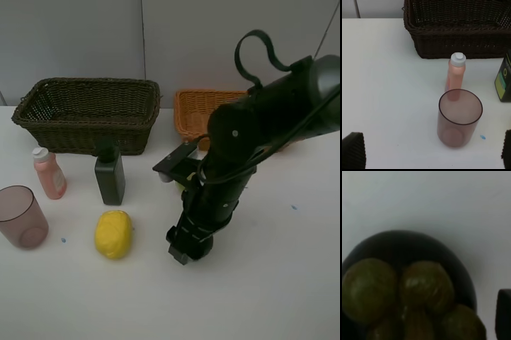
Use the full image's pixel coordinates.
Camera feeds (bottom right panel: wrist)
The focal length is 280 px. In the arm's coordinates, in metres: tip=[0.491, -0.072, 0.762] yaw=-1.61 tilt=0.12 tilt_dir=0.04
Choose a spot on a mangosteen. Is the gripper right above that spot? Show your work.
Mangosteen: at (402, 284)
Where the gripper would land: (401, 307)
Error right in the image ~ 0.000 m
Error up in the image ~ 0.016 m
Image right, in the arm's axes = (cos(yaw), sin(yaw)) = (cos(-1.61), sin(-1.61)) = (-0.039, -0.999)
Image up, in the arm's axes = (-sin(yaw), cos(yaw)) = (0.999, -0.039)
Move = error right * image right + error up * image up = 0.000 * (-0.039, -0.999) + 0.016 * (0.999, -0.039) = (0.016, -0.001) m
Target = tip + move = (0.491, -0.072) + (0.016, -0.001) = (0.507, -0.073) m
Length of the move = sqrt(0.016**2 + (-0.001)**2) = 0.016 m
Lined up (within 0.02 m)? 0.016 < 0.02, so yes
